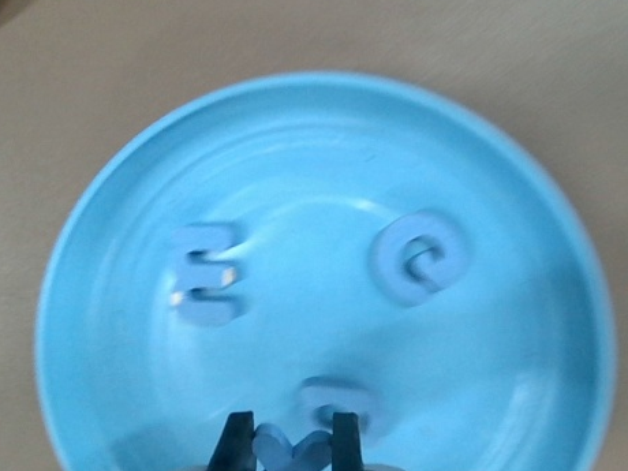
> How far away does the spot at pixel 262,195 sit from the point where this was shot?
197 millimetres
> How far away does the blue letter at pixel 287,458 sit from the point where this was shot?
138 millimetres
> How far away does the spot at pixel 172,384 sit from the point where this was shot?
206 millimetres
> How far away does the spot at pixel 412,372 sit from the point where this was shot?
200 millimetres
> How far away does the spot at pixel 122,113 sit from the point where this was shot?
206 millimetres
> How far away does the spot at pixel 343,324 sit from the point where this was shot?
200 millimetres
